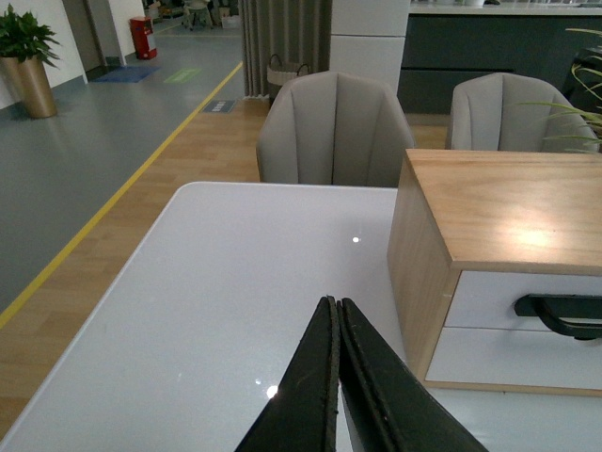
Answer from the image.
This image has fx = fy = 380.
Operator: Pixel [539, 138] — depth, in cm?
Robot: That's 110.9 centimeters.
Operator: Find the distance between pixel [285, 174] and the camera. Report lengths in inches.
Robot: Roughly 40.5 inches from the viewpoint.
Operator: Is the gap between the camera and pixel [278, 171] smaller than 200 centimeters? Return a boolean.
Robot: True
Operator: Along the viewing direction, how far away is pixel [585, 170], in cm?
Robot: I'd estimate 52.9 centimeters.
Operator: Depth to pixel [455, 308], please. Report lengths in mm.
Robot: Looks like 385 millimeters.
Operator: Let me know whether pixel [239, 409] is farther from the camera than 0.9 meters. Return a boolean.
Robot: False
